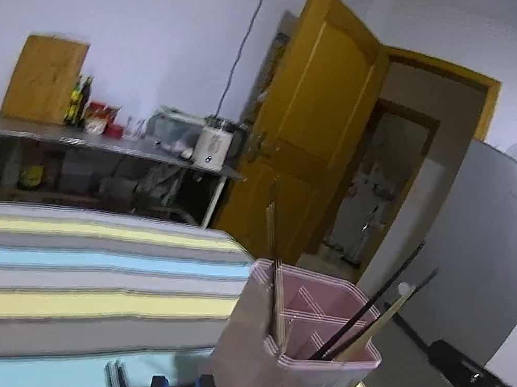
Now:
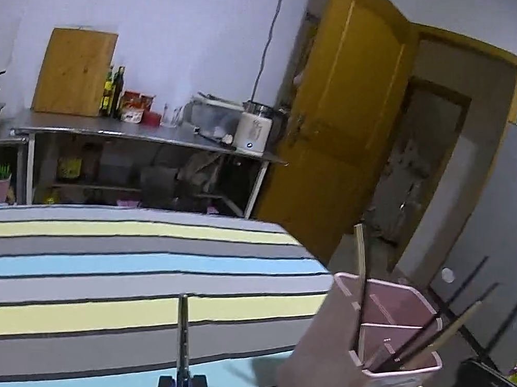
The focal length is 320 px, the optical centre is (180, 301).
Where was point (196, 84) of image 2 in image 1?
[161, 98]
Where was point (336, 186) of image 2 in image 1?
[295, 203]
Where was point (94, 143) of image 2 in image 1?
[57, 151]
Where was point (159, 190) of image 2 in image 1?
[117, 201]
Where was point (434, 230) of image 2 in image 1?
[396, 249]
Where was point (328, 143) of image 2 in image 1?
[288, 161]
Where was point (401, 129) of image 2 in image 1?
[367, 151]
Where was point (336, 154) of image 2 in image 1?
[296, 172]
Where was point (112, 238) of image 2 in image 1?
[52, 236]
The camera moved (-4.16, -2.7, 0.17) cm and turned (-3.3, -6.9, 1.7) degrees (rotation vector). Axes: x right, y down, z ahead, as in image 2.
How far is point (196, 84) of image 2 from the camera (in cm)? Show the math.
In image 1: (161, 98)
Lens distortion: too large to triangulate
Estimated depth ≈ 132.7 cm
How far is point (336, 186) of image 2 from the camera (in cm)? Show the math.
In image 1: (295, 203)
Lens distortion: too large to triangulate
Estimated depth ≈ 163.0 cm
